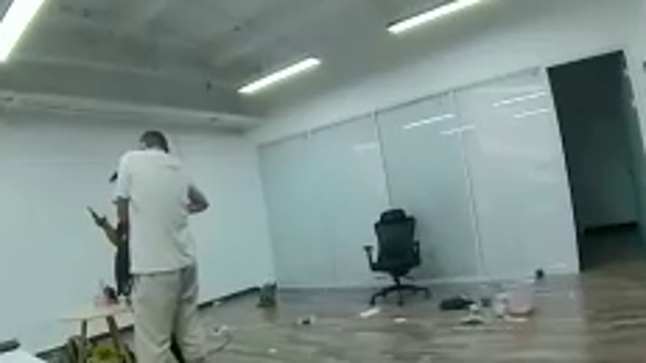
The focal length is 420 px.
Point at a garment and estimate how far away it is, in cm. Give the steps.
Position in the image: (155, 185)
Edges: (149, 150), (166, 269)
Span in pixels = √((166 − 149)² + (269 − 150)²) = 120 px
Physical span ≈ 73.8 cm
Depth = focal length × physical span ÷ span in pixels = 420 × 73.8 ÷ 120 = 258.3 cm
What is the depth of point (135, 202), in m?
2.462
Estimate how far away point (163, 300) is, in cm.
247.0
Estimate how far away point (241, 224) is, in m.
5.958
